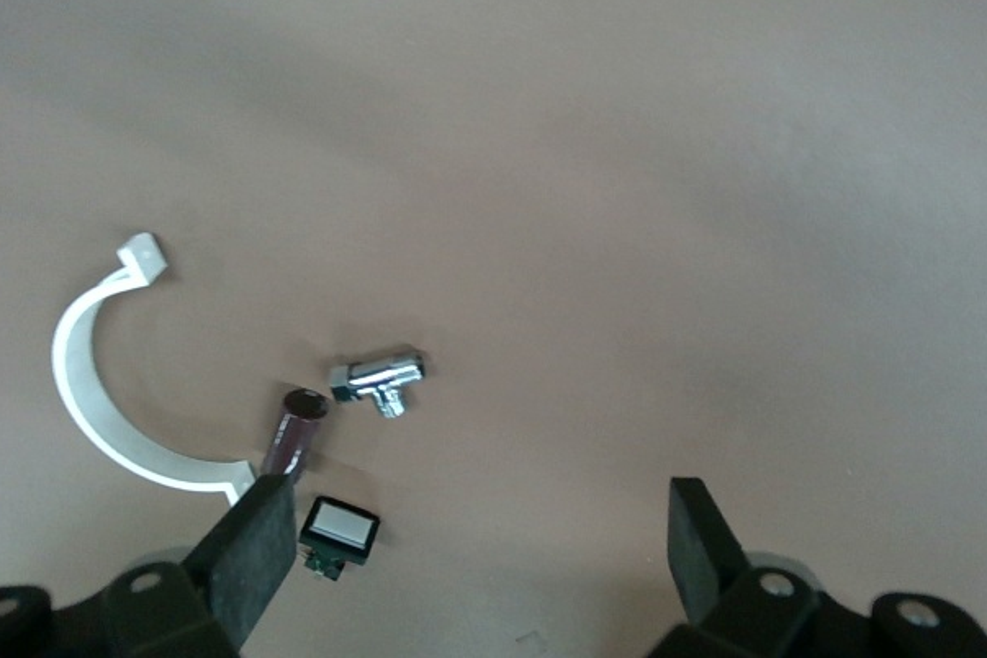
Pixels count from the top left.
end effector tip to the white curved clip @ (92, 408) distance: 38.2 cm
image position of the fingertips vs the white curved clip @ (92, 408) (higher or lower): lower
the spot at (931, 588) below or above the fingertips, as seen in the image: below
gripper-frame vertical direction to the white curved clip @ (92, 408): down
